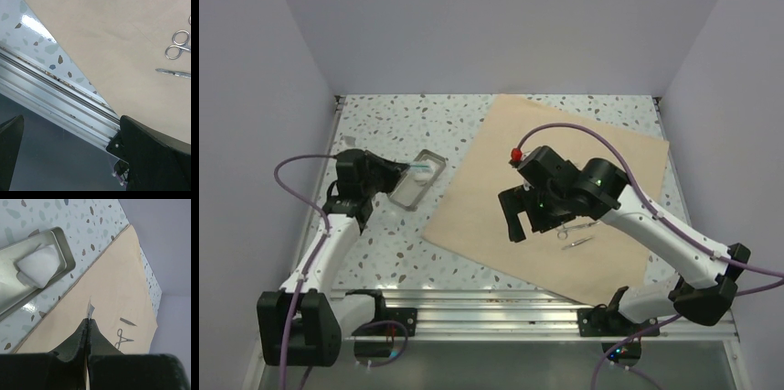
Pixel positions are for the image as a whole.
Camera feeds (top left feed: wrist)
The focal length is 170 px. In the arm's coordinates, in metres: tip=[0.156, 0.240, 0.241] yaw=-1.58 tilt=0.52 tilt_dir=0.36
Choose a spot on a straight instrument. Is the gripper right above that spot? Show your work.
Straight instrument: pixel (181, 73)
Going straight down, the gripper lands at: (95, 67)
Gap right in the image: about 0.169 m
Gap up in the image: about -0.005 m
Image right, in the arm's axes = (cos(yaw), sin(yaw)) = (cos(-1.58), sin(-1.58)) = (-0.009, -1.000)
Image up, in the arm's axes = (-sin(yaw), cos(yaw)) = (1.000, -0.009)
Move = gap right * image right + gap up * image up = 0.169 * (-0.009, -1.000) + (-0.005) * (1.000, -0.009) = (-0.007, -0.169) m
Target = tip + move = (0.156, 0.240) + (-0.007, -0.169) = (0.149, 0.071) m
Length of the move = sqrt((-0.007)^2 + (-0.169)^2) = 0.169 m
Lined up (within 0.02 m)? 0.169 >= 0.02, so no
